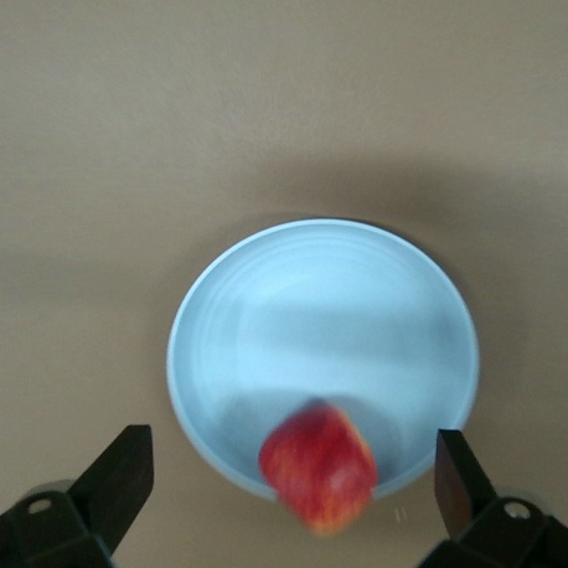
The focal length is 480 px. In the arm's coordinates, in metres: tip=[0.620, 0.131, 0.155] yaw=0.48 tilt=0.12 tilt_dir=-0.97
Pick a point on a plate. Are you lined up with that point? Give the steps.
Plate: pixel (330, 310)
Going straight down, the gripper lands at: (306, 320)
Error right in the picture ≈ 0.017 m
Error up in the picture ≈ 0.007 m
Picture right, in the arm's axes = (cos(yaw), sin(yaw)) = (cos(0.48), sin(0.48)) = (0.887, 0.462)
Picture up, in the arm's axes = (-sin(yaw), cos(yaw)) = (-0.462, 0.887)
Move = error right * picture right + error up * picture up = 0.017 * (0.887, 0.462) + 0.007 * (-0.462, 0.887) = (0.012, 0.014) m
Goal = tip + move = (0.620, 0.131) + (0.012, 0.014) = (0.632, 0.145) m
Length of the move = sqrt(0.012^2 + 0.014^2) = 0.018 m
Lined up (within 0.02 m)? 0.018 < 0.02, so yes
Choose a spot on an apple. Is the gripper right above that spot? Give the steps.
Apple: pixel (316, 463)
Going straight down, the gripper lands at: (306, 320)
Error right in the picture ≈ 0.006 m
Error up in the picture ≈ -0.070 m
Picture right, in the arm's axes = (cos(yaw), sin(yaw)) = (cos(0.48), sin(0.48)) = (0.887, 0.462)
Picture up, in the arm's axes = (-sin(yaw), cos(yaw)) = (-0.462, 0.887)
Move = error right * picture right + error up * picture up = 0.006 * (0.887, 0.462) + (-0.070) * (-0.462, 0.887) = (0.038, -0.059) m
Goal = tip + move = (0.620, 0.131) + (0.038, -0.059) = (0.658, 0.072) m
Length of the move = sqrt(0.038^2 + (-0.059)^2) = 0.070 m
Lined up (within 0.02 m)? 0.070 >= 0.02, so no
